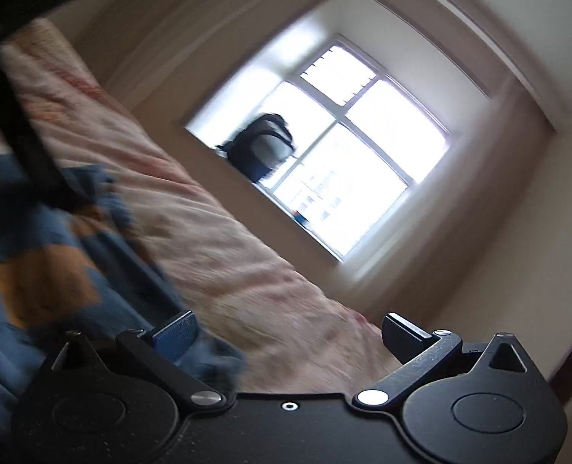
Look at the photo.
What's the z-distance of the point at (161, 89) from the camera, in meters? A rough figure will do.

Approximately 1.5 m.

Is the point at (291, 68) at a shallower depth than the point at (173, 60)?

No.

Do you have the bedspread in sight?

Yes.

